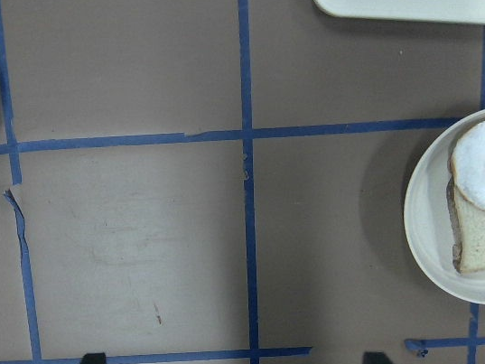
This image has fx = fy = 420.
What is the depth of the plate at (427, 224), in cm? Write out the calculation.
Actual size ≈ 15.8 cm
Edges: (444, 132), (444, 289)
Apparent size = 289 - 132 = 157 px
Depth = focal length * actual size / apparent size = 420 * 15.8 / 157 = 42.3 cm
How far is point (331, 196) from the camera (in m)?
0.436
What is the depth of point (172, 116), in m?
0.423
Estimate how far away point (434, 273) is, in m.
0.430
